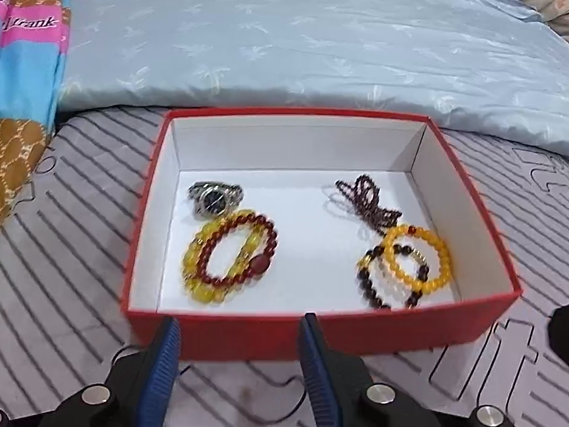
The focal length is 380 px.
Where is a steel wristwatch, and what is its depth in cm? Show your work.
Pixel: (213, 196)
Edges: (190, 200), (241, 200)
Span in pixels = 241 - 190 = 51 px
True span ≈ 4.2 cm
Depth = focal length * true span / span in pixels = 380 * 4.2 / 51 = 31.3 cm
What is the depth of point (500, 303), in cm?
17.4
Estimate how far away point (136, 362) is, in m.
0.09
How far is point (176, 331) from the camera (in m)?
0.12
